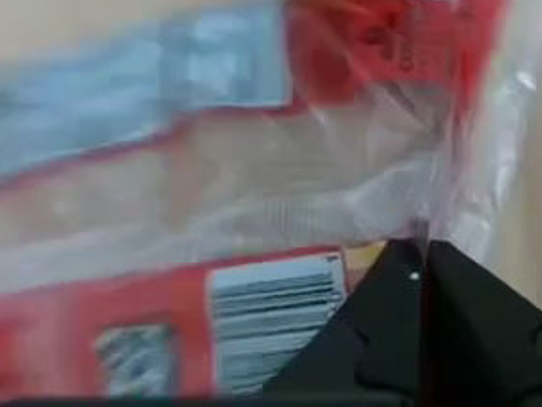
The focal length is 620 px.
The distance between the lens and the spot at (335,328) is 3in.
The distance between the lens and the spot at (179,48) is 6in.
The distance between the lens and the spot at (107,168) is 6in.
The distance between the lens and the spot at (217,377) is 5in.
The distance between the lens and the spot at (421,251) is 4in.
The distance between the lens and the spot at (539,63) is 6in.
